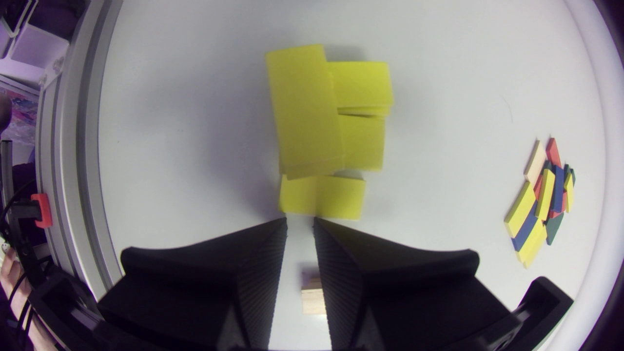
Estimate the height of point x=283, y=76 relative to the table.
about 4.2 centimetres
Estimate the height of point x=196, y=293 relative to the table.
about 7.0 centimetres
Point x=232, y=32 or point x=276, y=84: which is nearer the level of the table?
point x=232, y=32
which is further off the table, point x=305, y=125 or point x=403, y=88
point x=305, y=125
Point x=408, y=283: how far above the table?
about 6.8 centimetres
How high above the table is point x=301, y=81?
about 4.2 centimetres
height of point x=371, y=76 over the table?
about 2.4 centimetres
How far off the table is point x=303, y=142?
about 4.2 centimetres
